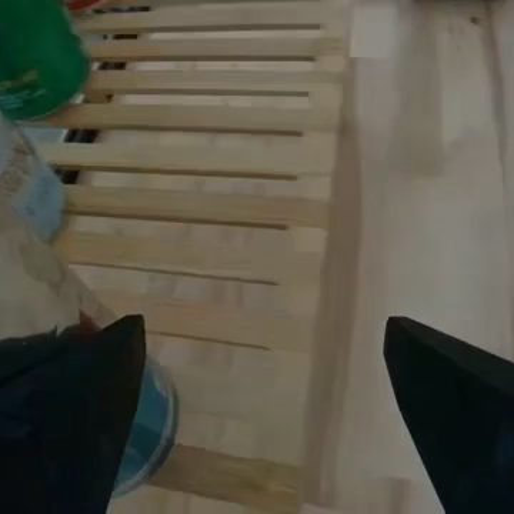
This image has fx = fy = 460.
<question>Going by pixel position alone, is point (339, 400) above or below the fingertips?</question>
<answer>Below.</answer>
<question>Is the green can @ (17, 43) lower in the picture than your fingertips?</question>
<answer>No.</answer>
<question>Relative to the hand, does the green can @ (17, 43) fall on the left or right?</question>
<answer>Left.</answer>
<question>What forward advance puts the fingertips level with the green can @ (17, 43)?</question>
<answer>136 mm.</answer>
